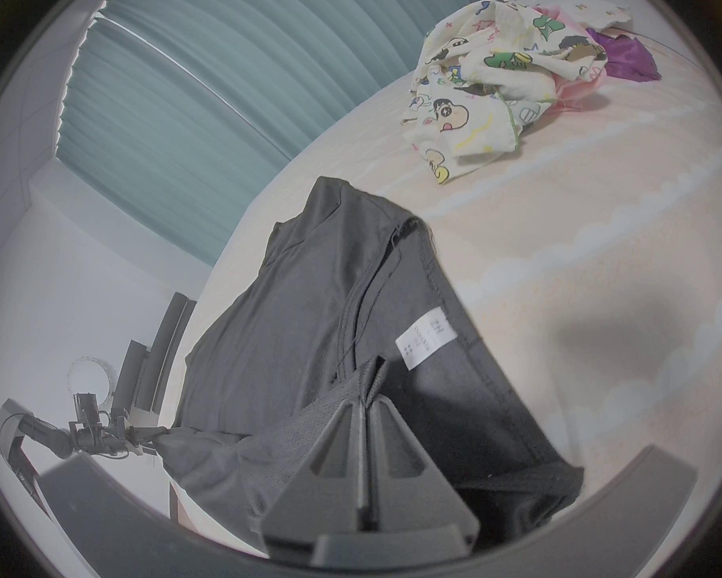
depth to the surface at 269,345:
19 centimeters
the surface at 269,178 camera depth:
145 centimeters
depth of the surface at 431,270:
12 centimeters
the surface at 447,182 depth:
16 centimeters
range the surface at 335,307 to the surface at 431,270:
7 centimeters
